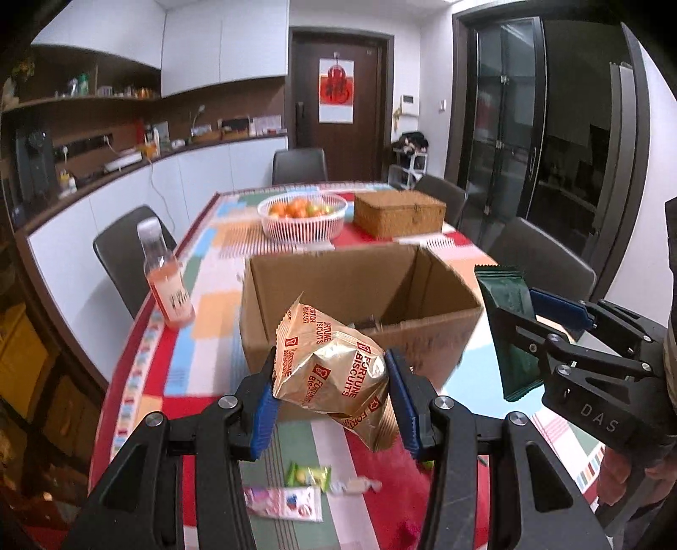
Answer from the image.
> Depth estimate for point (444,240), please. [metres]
0.698 metres
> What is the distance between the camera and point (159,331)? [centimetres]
38.8 centimetres
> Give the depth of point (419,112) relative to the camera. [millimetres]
1997 millimetres
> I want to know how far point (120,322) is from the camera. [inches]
34.2 inches
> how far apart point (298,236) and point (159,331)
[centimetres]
39.7 centimetres
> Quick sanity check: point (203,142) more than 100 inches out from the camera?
No
